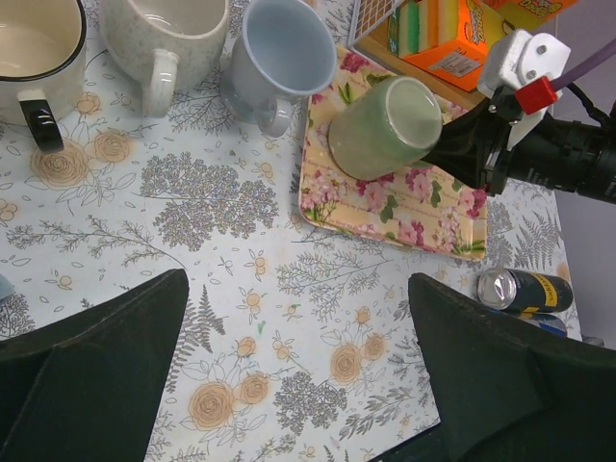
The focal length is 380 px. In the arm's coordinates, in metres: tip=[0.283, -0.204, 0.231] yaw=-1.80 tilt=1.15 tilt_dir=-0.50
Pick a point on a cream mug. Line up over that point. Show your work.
Cream mug: pixel (41, 33)
Where the gripper would land: (174, 293)
Error right in the image ~ -0.118 m
Error up in the image ~ 0.194 m
Image right, in the arm's axes = (cos(yaw), sin(yaw)) = (cos(-1.80), sin(-1.80)) = (-0.227, -0.974)
Image up, in the arm's axes = (-sin(yaw), cos(yaw)) = (0.974, -0.227)
Move = error right * image right + error up * image up = -0.118 * (-0.227, -0.974) + 0.194 * (0.974, -0.227) = (0.216, 0.071) m
Target = tip + move = (0.283, -0.204) + (0.216, 0.071) = (0.499, -0.133) m
Length of the move = sqrt(0.216**2 + 0.071**2) = 0.227 m
Already lined up (within 0.02 m)? 0.227 >= 0.02, so no
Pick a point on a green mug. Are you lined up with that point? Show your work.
Green mug: pixel (392, 125)
Where the gripper would land: (174, 293)
Error right in the image ~ 0.158 m
Error up in the image ~ 0.152 m
Image right, in the arm's axes = (cos(yaw), sin(yaw)) = (cos(-1.80), sin(-1.80)) = (-0.227, -0.974)
Image up, in the arm's axes = (-sin(yaw), cos(yaw)) = (0.974, -0.227)
Move = error right * image right + error up * image up = 0.158 * (-0.227, -0.974) + 0.152 * (0.974, -0.227) = (0.112, -0.188) m
Target = tip + move = (0.283, -0.204) + (0.112, -0.188) = (0.395, -0.392) m
Length of the move = sqrt(0.112**2 + (-0.188)**2) = 0.219 m
Lined up (within 0.02 m)? 0.219 >= 0.02, so no
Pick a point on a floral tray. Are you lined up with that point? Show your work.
Floral tray: pixel (422, 209)
Where the gripper would land: (174, 293)
Error right in the image ~ 0.295 m
Error up in the image ~ 0.113 m
Image right, in the arm's axes = (cos(yaw), sin(yaw)) = (cos(-1.80), sin(-1.80)) = (-0.227, -0.974)
Image up, in the arm's axes = (-sin(yaw), cos(yaw)) = (0.974, -0.227)
Move = error right * image right + error up * image up = 0.295 * (-0.227, -0.974) + 0.113 * (0.974, -0.227) = (0.043, -0.313) m
Target = tip + move = (0.283, -0.204) + (0.043, -0.313) = (0.326, -0.517) m
Length of the move = sqrt(0.043**2 + (-0.313)**2) = 0.316 m
Lined up (within 0.02 m)? 0.316 >= 0.02, so no
